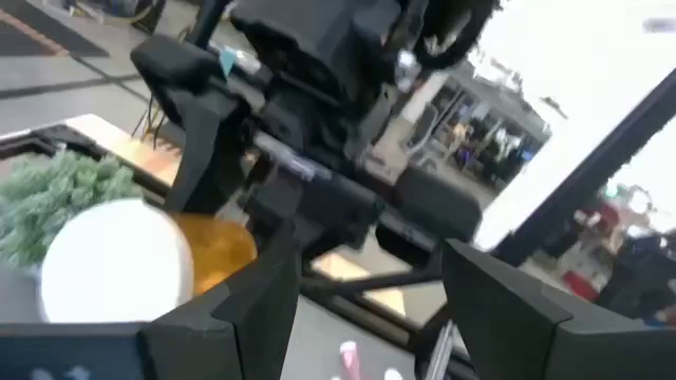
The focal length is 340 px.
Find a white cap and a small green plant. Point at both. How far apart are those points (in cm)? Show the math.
White cap: at (118, 260), depth ≈ 9.5 cm
Small green plant: at (55, 186), depth ≈ 33.1 cm
Difference across the image ≈ 21.9 cm
Depth difference = 33.1 - 9.5 = 23.6 cm
Straight-line distance = √(difference across the image² + depth difference²) = √(21.9² + 23.6²) = 32.2 cm
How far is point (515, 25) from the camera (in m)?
3.894
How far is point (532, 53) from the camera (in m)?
3.860
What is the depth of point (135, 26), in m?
3.698
